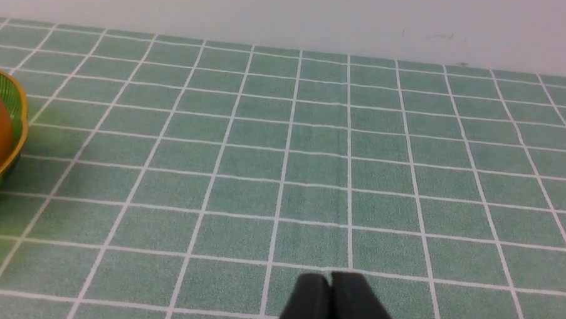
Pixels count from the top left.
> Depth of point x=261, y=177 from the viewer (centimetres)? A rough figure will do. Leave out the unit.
40
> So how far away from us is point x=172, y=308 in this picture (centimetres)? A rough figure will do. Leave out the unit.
30
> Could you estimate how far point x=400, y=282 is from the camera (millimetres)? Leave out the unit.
325
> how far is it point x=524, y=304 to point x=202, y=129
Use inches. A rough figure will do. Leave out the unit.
10
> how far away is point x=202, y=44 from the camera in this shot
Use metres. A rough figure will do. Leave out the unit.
0.56
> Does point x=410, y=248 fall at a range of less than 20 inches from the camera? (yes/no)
yes
